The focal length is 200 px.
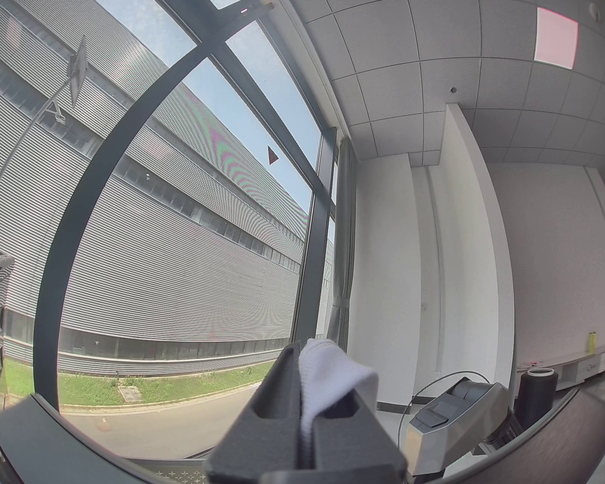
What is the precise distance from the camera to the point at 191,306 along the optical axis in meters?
0.73

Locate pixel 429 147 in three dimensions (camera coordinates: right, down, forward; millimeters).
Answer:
(1641, -1215, 2137)

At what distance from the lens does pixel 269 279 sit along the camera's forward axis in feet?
4.04

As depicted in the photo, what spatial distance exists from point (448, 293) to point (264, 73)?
2.67 m

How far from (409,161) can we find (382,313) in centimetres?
190.3

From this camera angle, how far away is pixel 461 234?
1.68m

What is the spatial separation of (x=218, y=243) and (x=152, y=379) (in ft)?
2.08

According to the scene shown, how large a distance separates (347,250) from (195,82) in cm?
175.2

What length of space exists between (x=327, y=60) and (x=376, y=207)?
1.64m

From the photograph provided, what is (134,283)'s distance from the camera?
527 mm

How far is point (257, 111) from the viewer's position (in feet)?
3.67

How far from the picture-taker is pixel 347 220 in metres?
2.00

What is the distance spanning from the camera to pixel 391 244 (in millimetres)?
2010

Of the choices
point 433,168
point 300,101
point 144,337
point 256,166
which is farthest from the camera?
point 433,168

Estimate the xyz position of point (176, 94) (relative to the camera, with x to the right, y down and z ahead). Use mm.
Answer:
(-546, -635, 637)

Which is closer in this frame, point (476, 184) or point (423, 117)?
point (476, 184)

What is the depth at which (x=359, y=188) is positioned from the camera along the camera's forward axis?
240.5 cm

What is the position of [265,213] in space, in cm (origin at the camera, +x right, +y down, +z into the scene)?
(-23.3, -17.5, 122.4)

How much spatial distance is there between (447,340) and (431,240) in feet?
3.73

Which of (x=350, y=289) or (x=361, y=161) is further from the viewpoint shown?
(x=361, y=161)

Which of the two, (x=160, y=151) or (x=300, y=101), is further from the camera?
(x=300, y=101)

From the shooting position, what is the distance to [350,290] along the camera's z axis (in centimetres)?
187.0

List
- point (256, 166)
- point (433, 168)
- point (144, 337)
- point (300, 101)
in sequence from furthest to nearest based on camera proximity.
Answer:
point (433, 168)
point (300, 101)
point (256, 166)
point (144, 337)
